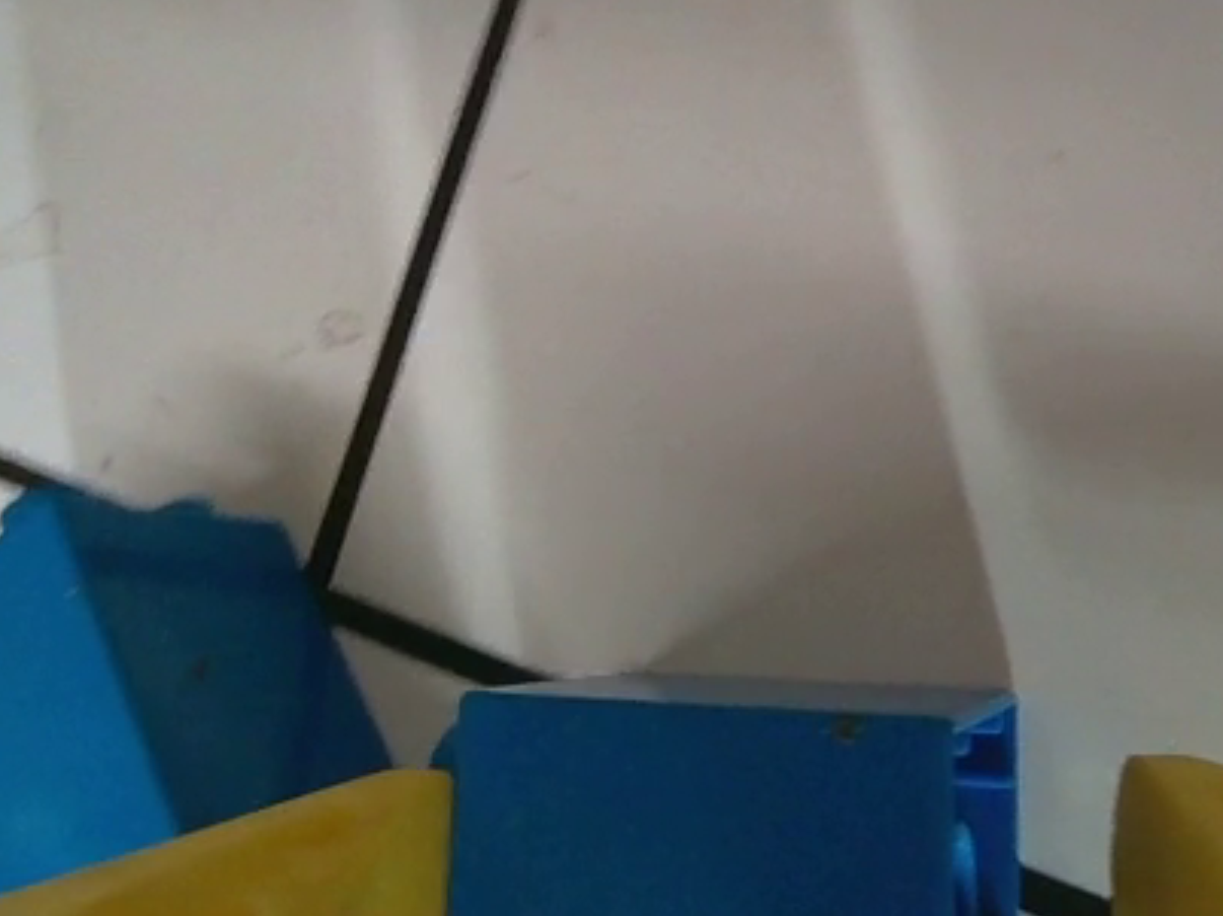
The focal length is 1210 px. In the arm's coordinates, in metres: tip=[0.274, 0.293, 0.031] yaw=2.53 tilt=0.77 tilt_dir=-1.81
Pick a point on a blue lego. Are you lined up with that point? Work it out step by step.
Blue lego: pixel (734, 893)
Spot straight below the gripper: (783, 830)
Offset right in the image ~ 0.001 m
Offset up in the image ~ -0.003 m
Image right, in the arm's axes = (cos(yaw), sin(yaw)) = (cos(2.53), sin(2.53)) = (-0.819, 0.574)
Image up, in the arm's axes = (-sin(yaw), cos(yaw)) = (-0.574, -0.819)
Move = offset right * image right + offset up * image up = 0.001 * (-0.819, 0.574) + (-0.003) * (-0.574, -0.819) = (0.001, 0.003) m
Target = tip + move = (0.274, 0.293) + (0.001, 0.003) = (0.275, 0.296) m
Distance to move = sqrt(0.001**2 + 0.003**2) = 0.003 m
Lined up (within 0.02 m)? 0.003 < 0.02, so yes
